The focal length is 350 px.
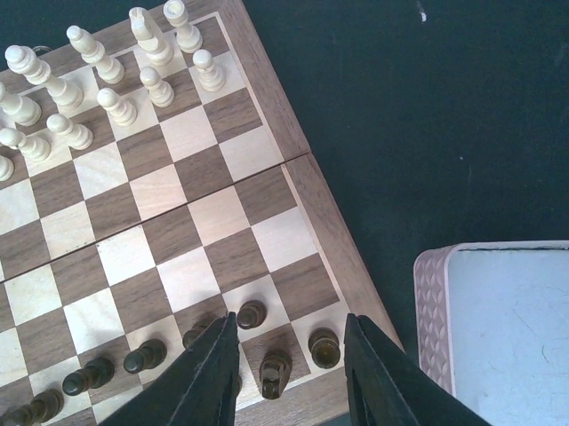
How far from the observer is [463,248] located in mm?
175

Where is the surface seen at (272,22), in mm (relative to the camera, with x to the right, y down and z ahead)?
(-6, -144, 260)

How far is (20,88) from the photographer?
23.6 cm

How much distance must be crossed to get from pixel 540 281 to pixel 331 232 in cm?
13.4

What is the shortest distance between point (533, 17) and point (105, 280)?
1.124 ft

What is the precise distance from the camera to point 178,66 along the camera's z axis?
23.1 cm

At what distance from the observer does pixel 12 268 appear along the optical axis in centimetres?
21.2

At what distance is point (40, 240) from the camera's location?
21.4 cm

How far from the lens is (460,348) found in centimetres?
20.8

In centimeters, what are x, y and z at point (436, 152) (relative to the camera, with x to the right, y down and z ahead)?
(10.5, -4.2, 23.4)

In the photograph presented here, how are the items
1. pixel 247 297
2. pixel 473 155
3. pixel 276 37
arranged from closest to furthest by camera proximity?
pixel 247 297, pixel 473 155, pixel 276 37

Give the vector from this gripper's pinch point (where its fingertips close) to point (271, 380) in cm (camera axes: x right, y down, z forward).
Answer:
(-0.7, 4.3, 6.2)

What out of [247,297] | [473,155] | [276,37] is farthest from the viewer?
[276,37]

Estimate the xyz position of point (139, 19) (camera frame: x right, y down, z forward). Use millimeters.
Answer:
(-81, -112, 198)

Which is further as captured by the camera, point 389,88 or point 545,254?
point 389,88

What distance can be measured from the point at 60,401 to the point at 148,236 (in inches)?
4.12

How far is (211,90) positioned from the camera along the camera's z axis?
224mm

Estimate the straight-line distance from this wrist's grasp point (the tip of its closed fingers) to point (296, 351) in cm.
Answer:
10.7

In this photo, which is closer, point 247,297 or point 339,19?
point 247,297

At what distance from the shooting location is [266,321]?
7.76 inches

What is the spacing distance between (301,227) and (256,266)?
35mm

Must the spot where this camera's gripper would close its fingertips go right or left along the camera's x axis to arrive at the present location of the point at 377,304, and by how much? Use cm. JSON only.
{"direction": "right", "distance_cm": 5.1}

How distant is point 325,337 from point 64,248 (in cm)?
16.5

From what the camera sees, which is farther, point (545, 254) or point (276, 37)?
point (276, 37)

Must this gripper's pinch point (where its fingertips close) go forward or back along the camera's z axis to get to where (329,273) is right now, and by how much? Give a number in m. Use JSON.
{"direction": "forward", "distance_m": 0.104}

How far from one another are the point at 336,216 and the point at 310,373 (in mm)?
89

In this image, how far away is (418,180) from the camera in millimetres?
231
